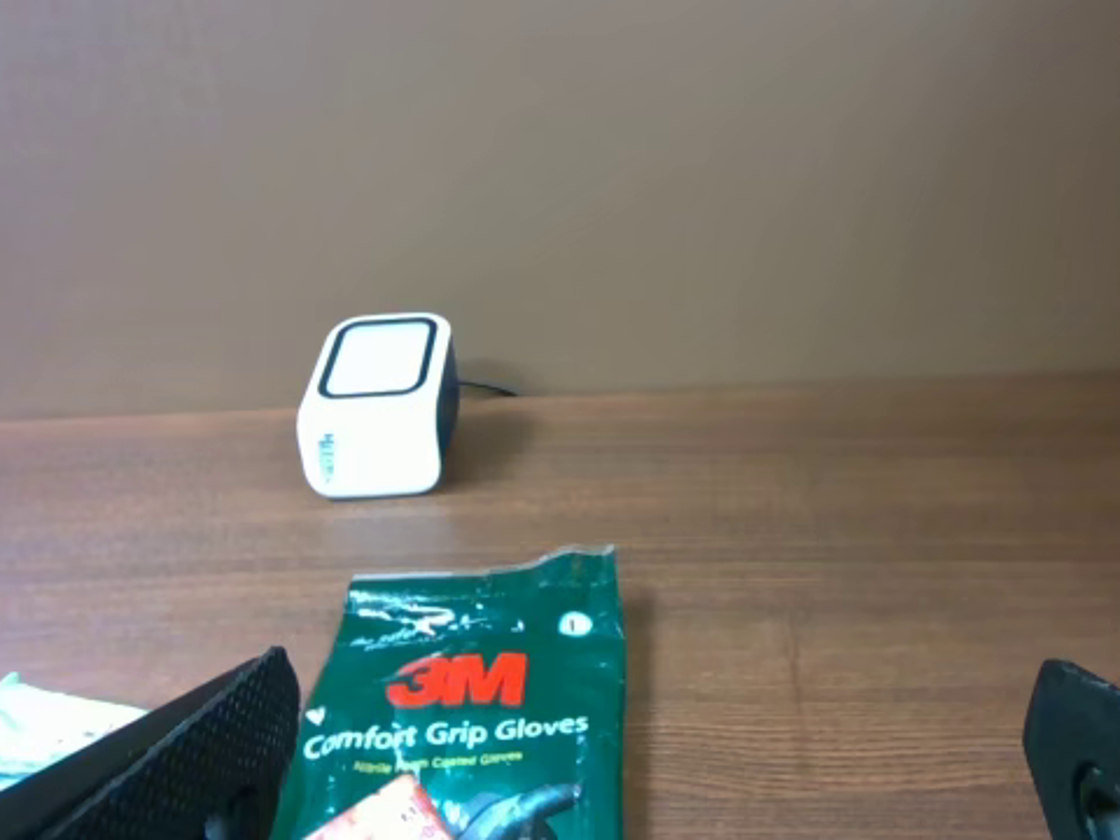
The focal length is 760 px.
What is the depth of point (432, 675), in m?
0.324
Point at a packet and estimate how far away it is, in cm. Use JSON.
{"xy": [460, 743], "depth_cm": 29.2}
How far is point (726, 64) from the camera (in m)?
0.528
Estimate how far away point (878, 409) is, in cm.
58.1
